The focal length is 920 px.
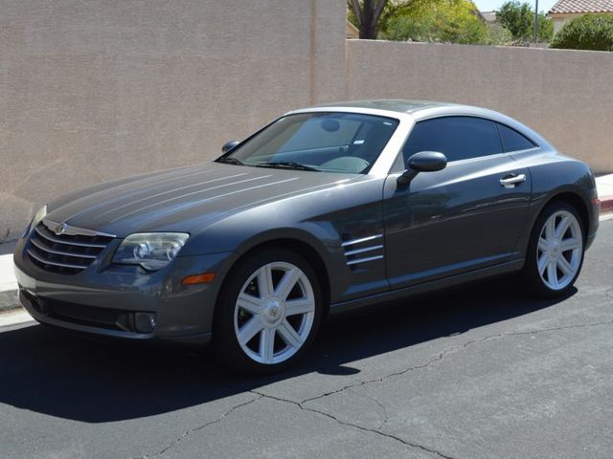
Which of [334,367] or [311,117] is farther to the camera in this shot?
[311,117]

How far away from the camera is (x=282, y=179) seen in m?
5.80

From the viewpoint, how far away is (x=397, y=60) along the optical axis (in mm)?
13031

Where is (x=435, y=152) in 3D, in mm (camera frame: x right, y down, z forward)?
(847, -507, 6031)

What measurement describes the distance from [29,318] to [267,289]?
233 centimetres

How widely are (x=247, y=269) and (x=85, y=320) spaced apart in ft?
3.05

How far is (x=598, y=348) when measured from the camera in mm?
5879

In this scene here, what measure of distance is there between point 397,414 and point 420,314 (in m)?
2.06

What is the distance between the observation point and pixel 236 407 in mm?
4805

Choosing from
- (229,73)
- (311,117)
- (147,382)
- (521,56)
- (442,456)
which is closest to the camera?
(442,456)

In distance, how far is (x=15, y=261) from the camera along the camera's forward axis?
555cm

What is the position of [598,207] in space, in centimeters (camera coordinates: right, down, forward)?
(236, -17, 742)

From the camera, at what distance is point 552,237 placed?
276 inches

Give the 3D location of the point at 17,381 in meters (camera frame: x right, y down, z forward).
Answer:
(-1.65, 0.87, 5.24)

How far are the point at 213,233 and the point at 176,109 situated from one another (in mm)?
5785

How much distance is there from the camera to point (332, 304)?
5.55 meters

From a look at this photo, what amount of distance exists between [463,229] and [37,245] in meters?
2.76

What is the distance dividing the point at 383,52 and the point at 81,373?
8529mm

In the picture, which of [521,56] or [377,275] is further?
[521,56]

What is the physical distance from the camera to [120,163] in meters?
10.1

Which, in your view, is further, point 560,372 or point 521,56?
point 521,56

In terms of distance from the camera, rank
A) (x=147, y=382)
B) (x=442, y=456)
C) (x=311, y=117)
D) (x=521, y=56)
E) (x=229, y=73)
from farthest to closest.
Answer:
(x=521, y=56) > (x=229, y=73) > (x=311, y=117) > (x=147, y=382) > (x=442, y=456)

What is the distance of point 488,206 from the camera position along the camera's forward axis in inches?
250
